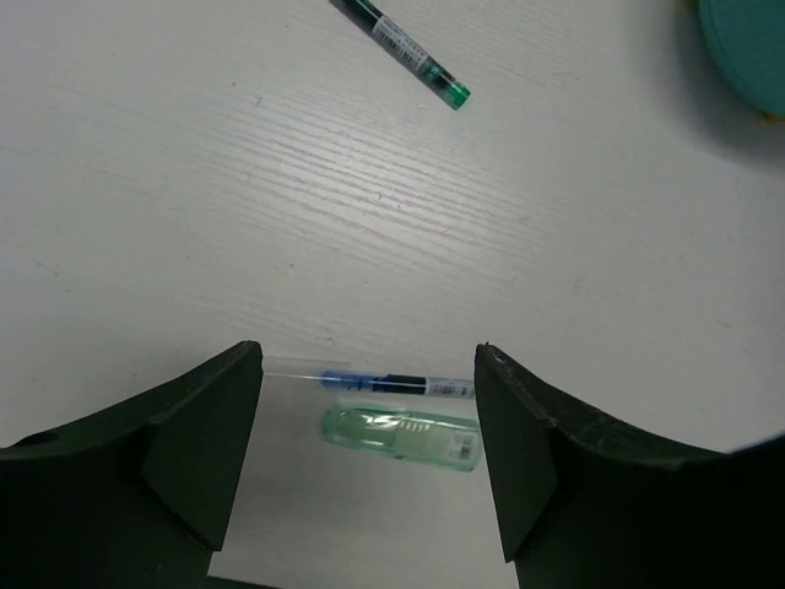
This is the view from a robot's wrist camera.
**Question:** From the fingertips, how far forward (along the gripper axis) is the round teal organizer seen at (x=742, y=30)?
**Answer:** About 17.7 cm.

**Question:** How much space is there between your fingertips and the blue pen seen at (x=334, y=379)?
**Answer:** Roughly 10.1 cm.

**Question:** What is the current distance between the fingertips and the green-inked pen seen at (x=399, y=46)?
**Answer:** My estimate: 17.2 cm.

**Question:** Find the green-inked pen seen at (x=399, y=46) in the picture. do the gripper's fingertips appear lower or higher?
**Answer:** The gripper's fingertips are lower in the picture.

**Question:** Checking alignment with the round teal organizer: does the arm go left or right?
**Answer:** From what I can see, right.

